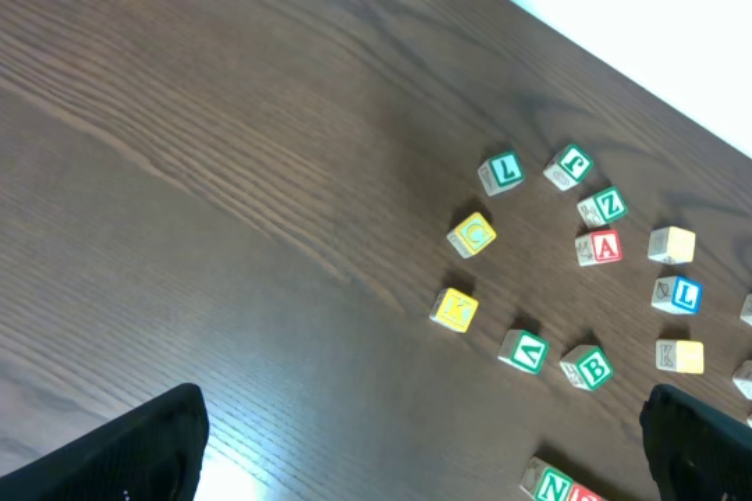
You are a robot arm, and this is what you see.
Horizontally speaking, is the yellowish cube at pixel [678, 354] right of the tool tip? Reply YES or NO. YES
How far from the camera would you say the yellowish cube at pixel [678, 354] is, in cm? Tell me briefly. Roughly 43.3 cm.
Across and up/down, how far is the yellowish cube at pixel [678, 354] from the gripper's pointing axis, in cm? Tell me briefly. You'd move 24.8 cm to the right and 20.8 cm down.
